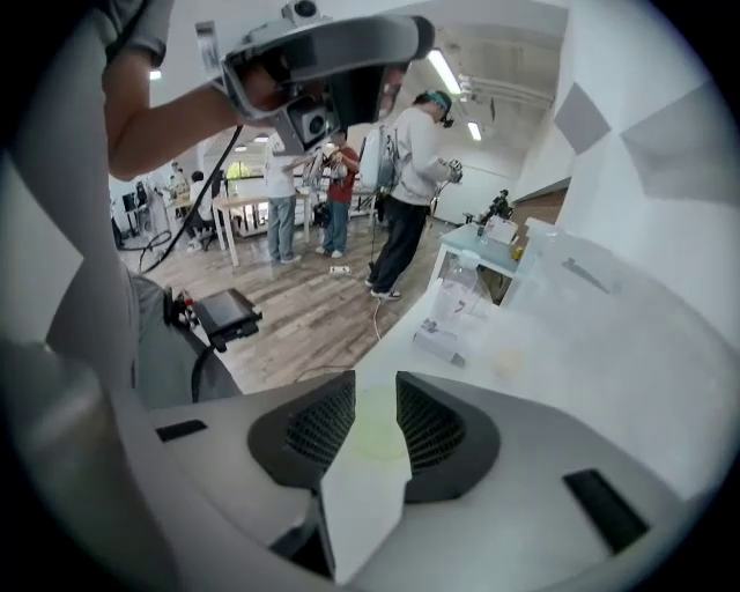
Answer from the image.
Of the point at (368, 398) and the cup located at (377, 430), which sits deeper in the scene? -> the point at (368, 398)
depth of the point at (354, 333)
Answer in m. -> ~1.31 meters
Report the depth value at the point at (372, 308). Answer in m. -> ~1.58 meters
